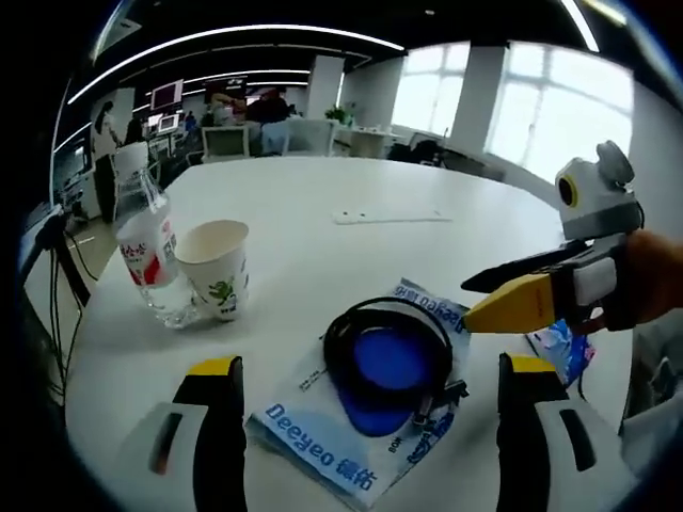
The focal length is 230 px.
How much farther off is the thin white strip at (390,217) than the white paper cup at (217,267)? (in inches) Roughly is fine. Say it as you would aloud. Twelve inches.
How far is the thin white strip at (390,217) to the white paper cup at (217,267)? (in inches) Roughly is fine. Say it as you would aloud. Fourteen inches.
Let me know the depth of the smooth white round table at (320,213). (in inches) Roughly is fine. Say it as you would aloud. Sixteen inches.
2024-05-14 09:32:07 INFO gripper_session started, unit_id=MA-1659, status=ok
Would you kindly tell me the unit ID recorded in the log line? The unit ID is MA-1659.
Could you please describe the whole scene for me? A white table in a bright room holds several items, including a clear bottle, a cup with a green design, and a blue and white packet with a coiled black cable on it. Gripper jaws reach in from the bottom edge, and a hand on the right holds another gripper-like device with yellow on it. Chairs, people and large windows can be seen in the background.
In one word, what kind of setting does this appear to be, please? Office
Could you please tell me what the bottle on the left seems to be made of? It seems to be made of clear plastic.
